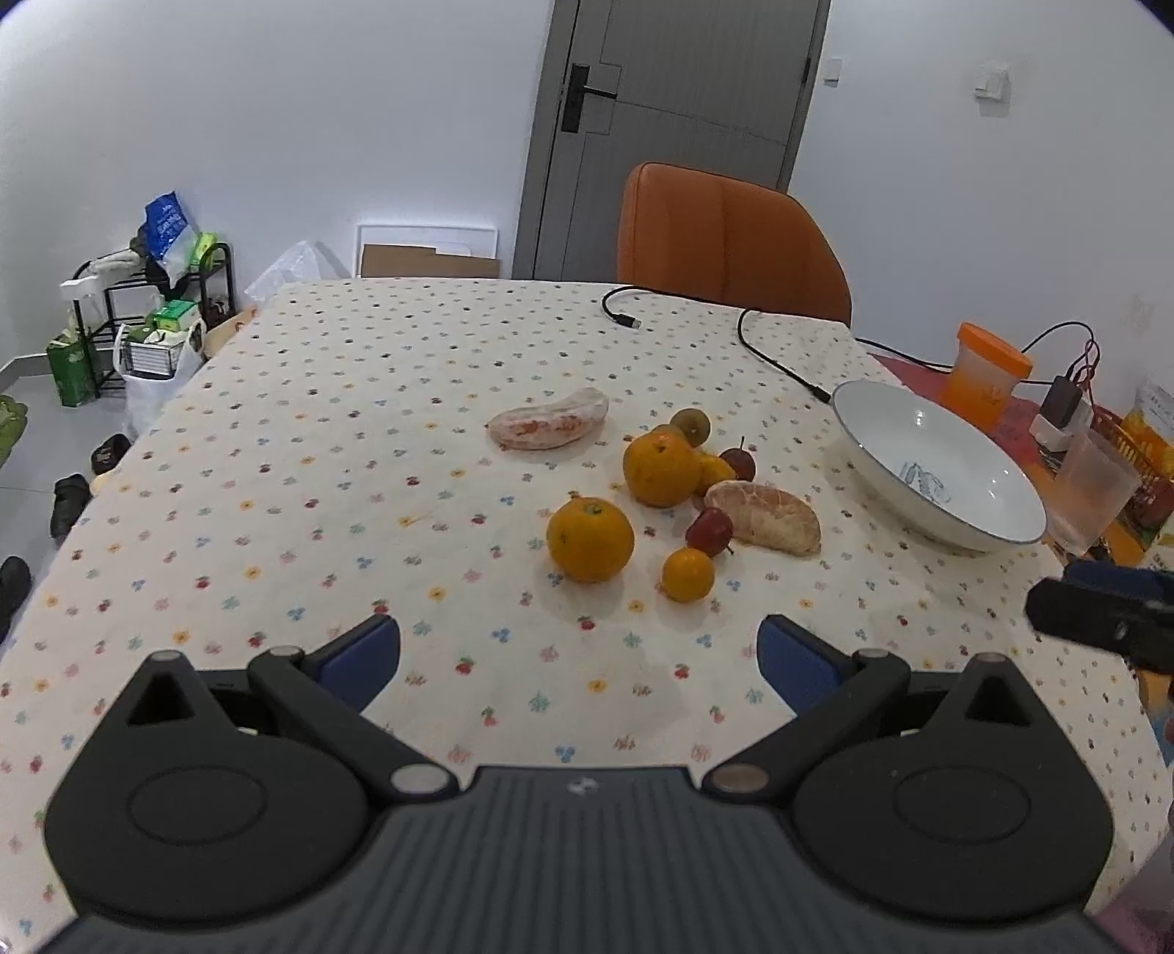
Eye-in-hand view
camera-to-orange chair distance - 76.1 centimeters.
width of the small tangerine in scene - 2.6 centimeters.
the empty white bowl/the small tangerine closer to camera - The small tangerine.
